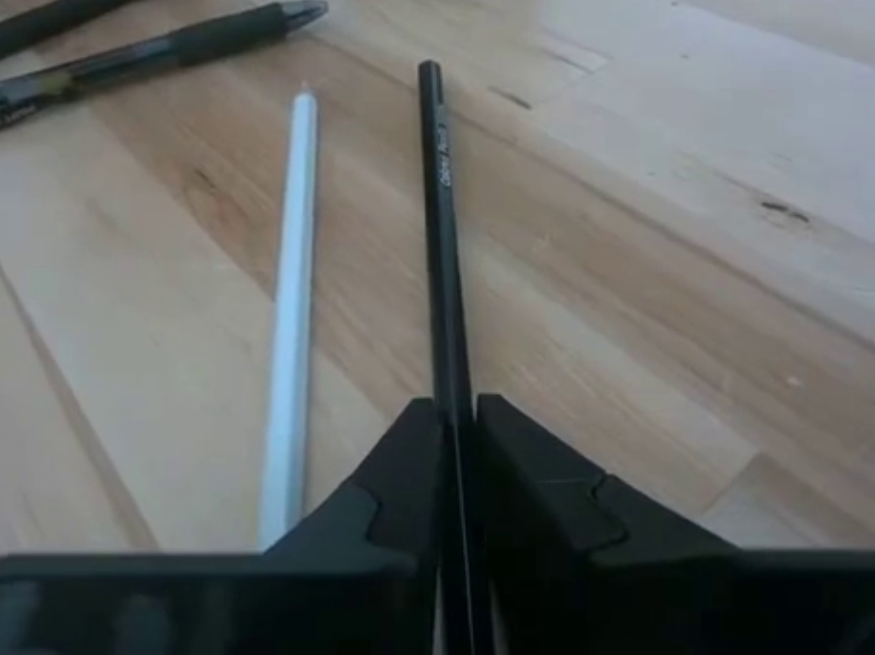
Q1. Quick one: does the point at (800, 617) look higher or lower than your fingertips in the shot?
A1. The point at (800, 617) is lower in the shot.

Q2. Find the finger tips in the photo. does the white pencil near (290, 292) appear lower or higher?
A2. In the photo, the white pencil near (290, 292) appears higher than the finger tips.

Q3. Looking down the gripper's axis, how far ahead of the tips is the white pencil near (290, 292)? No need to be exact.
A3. 32 millimetres.

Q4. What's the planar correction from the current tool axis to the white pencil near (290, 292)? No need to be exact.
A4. Left: 34 millimetres, up: 13 millimetres.

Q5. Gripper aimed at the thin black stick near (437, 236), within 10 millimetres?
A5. No.

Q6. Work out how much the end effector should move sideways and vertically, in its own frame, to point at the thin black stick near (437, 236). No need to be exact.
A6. Left: 1 millimetre, up: 22 millimetres.

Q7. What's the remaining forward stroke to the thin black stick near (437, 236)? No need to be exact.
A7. 43 millimetres.

